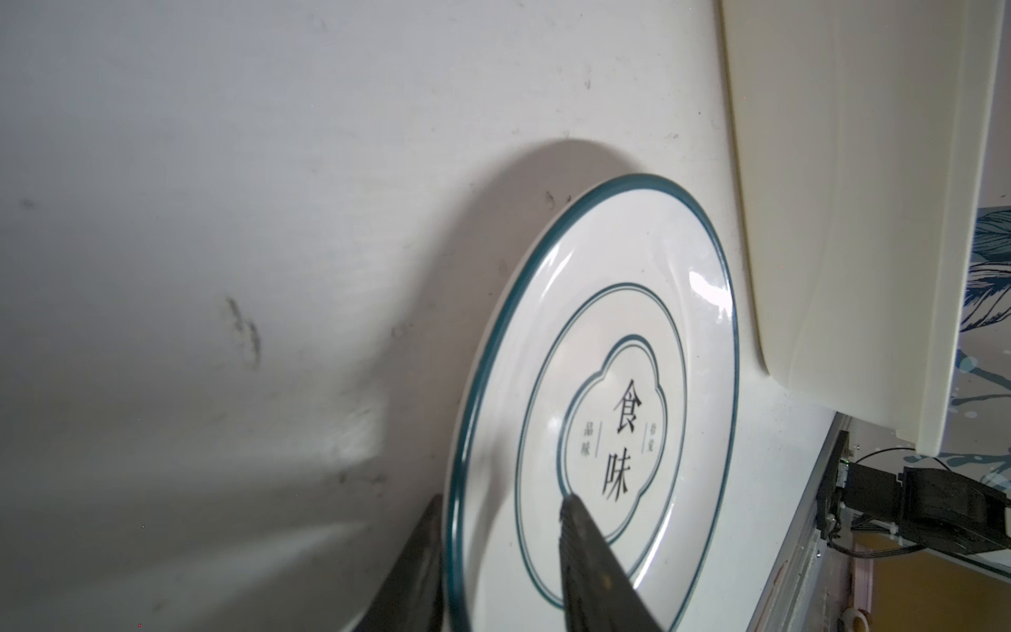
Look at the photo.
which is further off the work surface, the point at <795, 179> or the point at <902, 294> The point at <902, 294> is higher.
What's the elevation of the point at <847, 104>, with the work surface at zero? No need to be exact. Its height is 2 inches.
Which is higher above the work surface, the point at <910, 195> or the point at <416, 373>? The point at <910, 195> is higher.
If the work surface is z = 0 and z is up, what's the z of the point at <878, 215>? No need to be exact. It's 2 inches up.
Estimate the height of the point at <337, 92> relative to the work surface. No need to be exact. Its height is 0 inches.
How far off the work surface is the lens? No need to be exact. It's 3 inches up.
